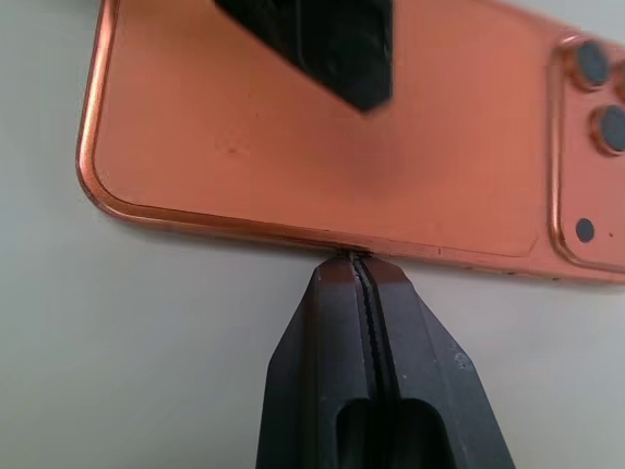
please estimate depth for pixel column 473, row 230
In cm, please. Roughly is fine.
Somewhere near 10 centimetres.

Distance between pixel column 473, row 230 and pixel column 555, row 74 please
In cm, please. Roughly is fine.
approx 6 centimetres

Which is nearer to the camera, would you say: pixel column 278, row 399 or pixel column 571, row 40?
Pixel column 278, row 399 is nearer.

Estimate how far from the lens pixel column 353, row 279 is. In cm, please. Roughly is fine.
The camera is 8 centimetres from pixel column 353, row 279.

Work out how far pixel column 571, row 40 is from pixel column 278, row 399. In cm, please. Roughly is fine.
Looks like 13 centimetres.

